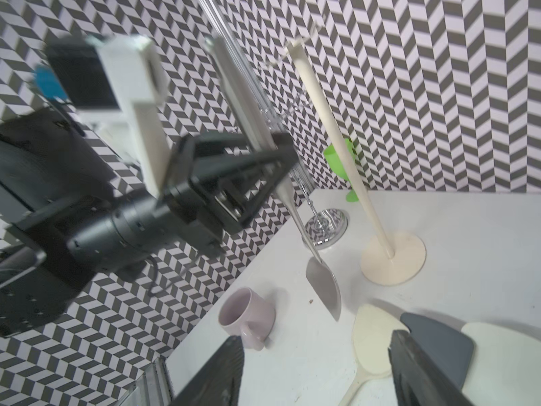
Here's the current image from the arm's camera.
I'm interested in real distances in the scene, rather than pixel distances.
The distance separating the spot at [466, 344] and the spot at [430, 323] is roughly 4.4 centimetres.
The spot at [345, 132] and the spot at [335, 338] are 48.2 centimetres apart.
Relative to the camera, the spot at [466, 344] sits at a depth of 25.0 centimetres.
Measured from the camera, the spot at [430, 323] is 28.8 centimetres away.
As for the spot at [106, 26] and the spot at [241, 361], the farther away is the spot at [106, 26].
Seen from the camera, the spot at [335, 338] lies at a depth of 39.7 centimetres.
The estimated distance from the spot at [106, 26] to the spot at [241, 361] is 74.8 centimetres.
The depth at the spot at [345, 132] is 62.1 centimetres.
